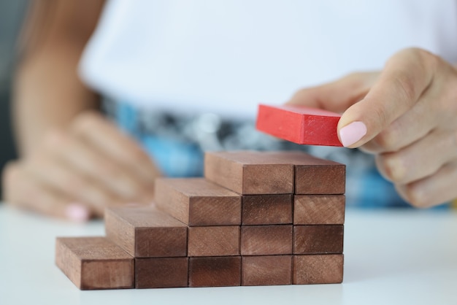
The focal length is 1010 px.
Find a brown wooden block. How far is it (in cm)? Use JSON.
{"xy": [250, 172], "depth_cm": 47.3}
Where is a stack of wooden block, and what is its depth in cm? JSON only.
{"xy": [223, 228], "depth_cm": 47.5}
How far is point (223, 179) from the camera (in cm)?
49.7
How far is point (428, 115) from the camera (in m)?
0.530
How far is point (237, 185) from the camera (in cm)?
47.8
